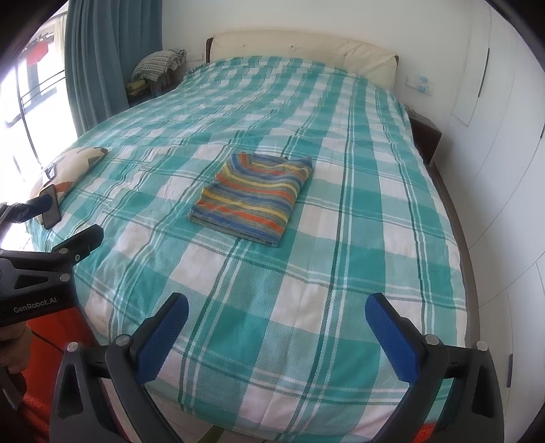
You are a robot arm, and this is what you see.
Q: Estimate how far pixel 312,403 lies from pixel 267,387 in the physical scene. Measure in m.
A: 0.066 metres
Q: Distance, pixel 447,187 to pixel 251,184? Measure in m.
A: 1.673 metres
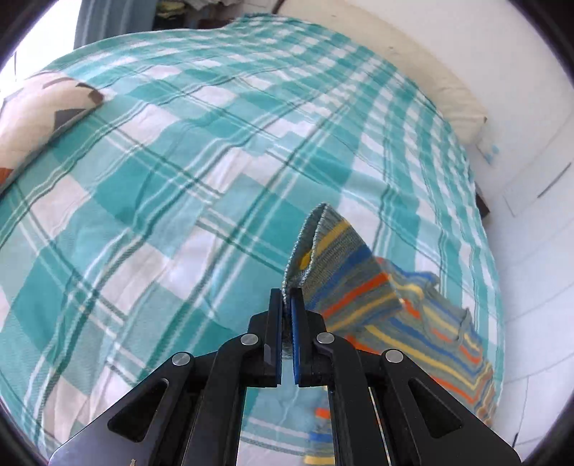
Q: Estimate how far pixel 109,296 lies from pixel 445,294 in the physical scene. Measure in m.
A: 0.497 metres
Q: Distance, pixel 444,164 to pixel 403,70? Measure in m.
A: 0.697 metres
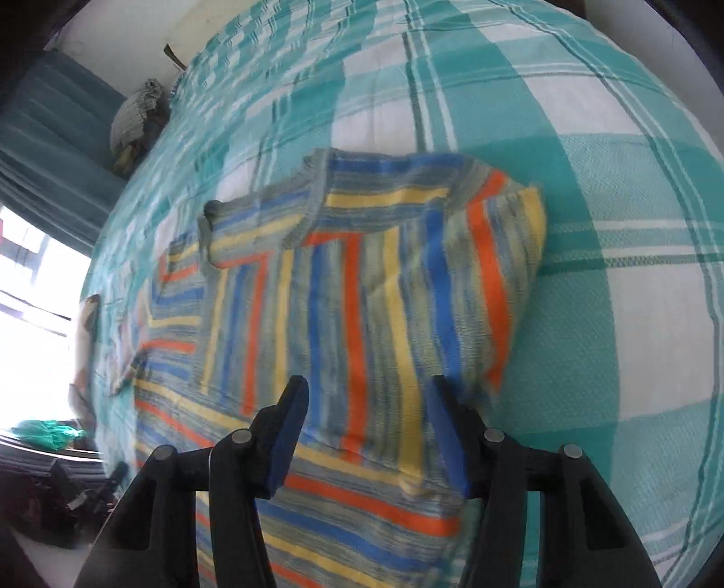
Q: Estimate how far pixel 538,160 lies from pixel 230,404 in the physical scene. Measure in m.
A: 0.279 metres
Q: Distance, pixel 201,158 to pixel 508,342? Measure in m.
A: 0.476 metres
